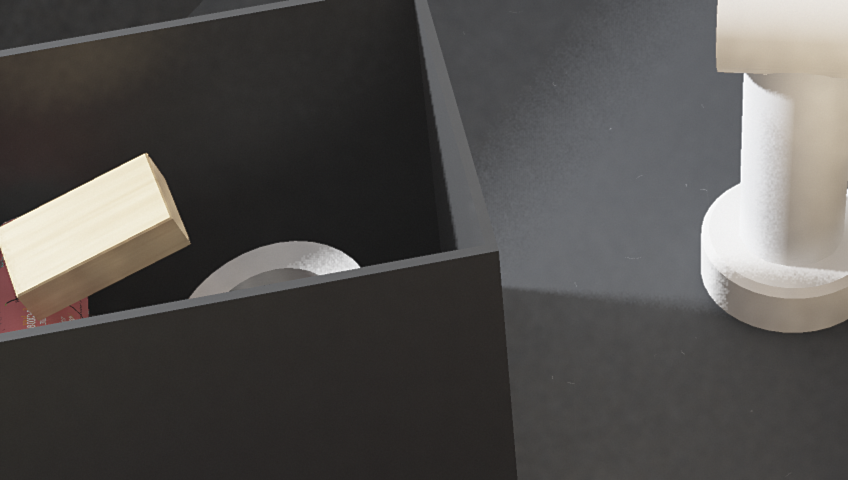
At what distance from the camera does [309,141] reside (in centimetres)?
112.7

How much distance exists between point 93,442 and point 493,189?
383 millimetres

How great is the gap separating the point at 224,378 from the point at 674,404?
0.971 feet

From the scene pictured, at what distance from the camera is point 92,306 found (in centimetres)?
118.3

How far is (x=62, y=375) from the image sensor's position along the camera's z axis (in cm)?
93.6

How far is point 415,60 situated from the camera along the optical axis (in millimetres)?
1102

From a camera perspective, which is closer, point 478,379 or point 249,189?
point 478,379

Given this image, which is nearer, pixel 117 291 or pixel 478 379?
pixel 478 379

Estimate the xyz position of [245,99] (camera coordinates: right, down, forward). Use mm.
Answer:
(-92, -72, 1100)

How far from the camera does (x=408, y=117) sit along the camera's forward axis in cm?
112.8

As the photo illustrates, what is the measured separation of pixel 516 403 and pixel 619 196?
6.71 inches

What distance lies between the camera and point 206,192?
1139mm

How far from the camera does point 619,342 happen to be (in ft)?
3.879

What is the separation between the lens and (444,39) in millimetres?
1382

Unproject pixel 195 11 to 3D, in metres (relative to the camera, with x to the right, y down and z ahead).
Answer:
(-0.152, -0.152, 1.425)

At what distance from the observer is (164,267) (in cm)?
117.2

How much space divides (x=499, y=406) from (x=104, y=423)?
0.183m

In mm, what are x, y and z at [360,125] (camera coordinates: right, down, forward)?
(-33, -60, 1126)

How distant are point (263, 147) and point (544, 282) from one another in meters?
0.195

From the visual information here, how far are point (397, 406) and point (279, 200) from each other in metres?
0.202
